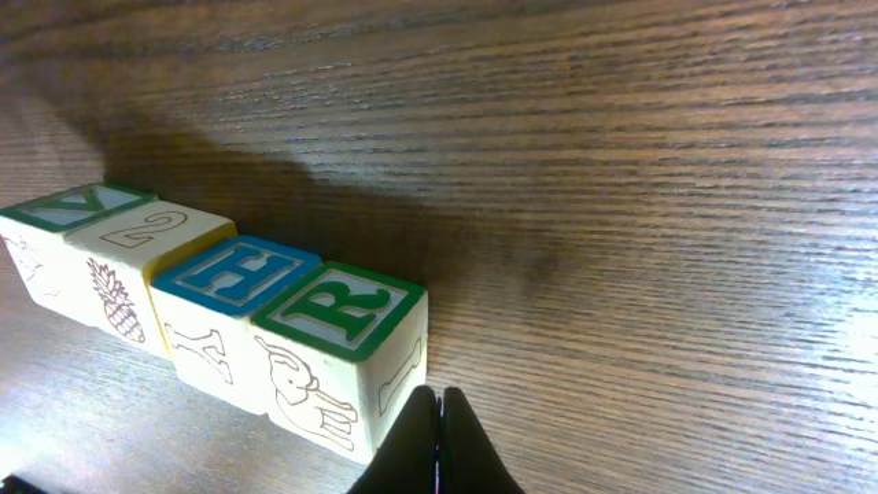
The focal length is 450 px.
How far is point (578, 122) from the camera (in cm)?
7.8
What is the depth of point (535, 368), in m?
0.105
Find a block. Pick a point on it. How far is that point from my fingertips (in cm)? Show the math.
Where the fingertips would meet: pixel (434, 408), depth: about 9.5 cm
Block: pixel (211, 290), depth: about 10.1 cm
Ahead = object depth - fingertip depth = 10.1 - 9.5 = 0.6 cm
Right of the fingertips: about -5.1 cm
Down from the fingertips: about -2.5 cm
Distance = sqrt(ahead^2 + right^2 + down^2) = sqrt(0.6^2 + (-5.1)^2 + (-2.5)^2) = 5.7 cm
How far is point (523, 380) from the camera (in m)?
0.108
